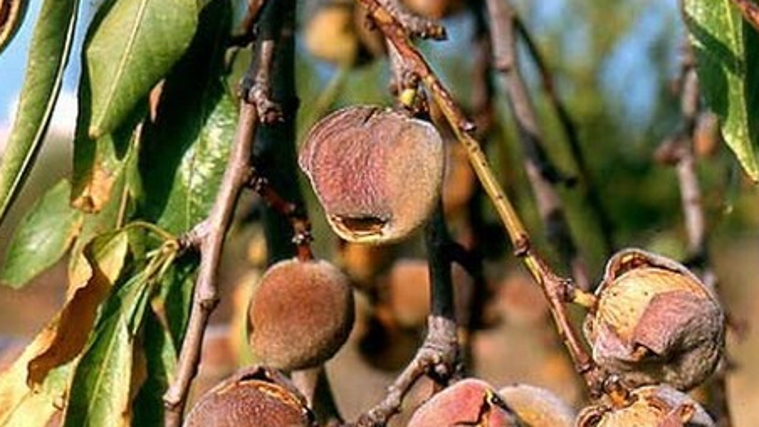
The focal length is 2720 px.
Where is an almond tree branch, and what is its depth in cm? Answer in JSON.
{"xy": [477, 160], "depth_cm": 61.8}
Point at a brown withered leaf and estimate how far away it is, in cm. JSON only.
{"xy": [39, 367], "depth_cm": 67.3}
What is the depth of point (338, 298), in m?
0.688
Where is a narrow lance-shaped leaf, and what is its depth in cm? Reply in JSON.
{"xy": [44, 59], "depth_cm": 66.0}
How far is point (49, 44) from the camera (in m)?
0.661
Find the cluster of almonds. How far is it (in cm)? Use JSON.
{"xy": [462, 419], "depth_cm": 62.6}
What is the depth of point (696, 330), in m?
0.604
